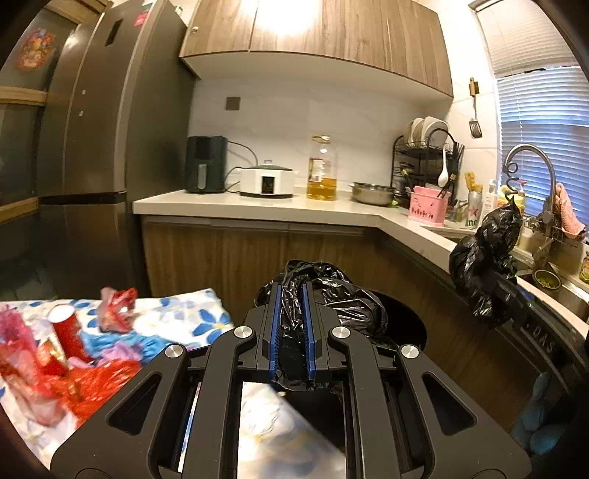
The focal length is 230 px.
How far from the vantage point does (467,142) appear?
0.849m

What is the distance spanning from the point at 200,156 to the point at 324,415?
111.5 cm

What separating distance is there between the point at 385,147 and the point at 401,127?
0.200 m

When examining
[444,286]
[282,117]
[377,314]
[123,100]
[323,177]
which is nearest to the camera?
[377,314]

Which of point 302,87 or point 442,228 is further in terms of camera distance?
point 302,87

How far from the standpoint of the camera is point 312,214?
2.597 ft

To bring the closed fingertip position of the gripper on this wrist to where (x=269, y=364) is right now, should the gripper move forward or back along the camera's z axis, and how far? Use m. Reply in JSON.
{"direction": "back", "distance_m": 0.064}

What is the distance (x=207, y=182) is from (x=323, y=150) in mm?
597

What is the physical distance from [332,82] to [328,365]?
4.772ft

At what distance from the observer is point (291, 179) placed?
41.97 inches

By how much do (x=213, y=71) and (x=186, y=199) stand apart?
0.827m

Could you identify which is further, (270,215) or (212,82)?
(212,82)

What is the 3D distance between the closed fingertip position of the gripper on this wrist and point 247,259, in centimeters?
72.5

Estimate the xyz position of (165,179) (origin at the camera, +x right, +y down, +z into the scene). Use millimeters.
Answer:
(-642, -278, 985)

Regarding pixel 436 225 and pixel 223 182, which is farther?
pixel 223 182

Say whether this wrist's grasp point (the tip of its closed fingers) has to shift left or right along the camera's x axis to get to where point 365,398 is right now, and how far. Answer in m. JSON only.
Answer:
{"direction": "right", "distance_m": 0.020}

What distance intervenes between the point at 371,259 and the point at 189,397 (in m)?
0.878

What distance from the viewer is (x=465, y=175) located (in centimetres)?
78.9

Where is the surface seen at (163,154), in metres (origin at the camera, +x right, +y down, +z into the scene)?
(-0.634, -0.391, 0.923)

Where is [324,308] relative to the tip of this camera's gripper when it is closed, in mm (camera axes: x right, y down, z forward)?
(15, -1, -34)

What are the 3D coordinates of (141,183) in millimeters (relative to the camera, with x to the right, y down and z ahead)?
(-636, -215, 779)

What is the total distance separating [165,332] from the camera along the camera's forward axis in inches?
13.17

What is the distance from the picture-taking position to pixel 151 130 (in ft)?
2.515

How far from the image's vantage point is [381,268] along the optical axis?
2.607 ft

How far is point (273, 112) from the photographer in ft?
3.922

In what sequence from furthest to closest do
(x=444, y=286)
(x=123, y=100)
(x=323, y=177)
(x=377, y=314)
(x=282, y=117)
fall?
(x=282, y=117) → (x=323, y=177) → (x=123, y=100) → (x=444, y=286) → (x=377, y=314)

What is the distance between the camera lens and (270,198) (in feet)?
3.322
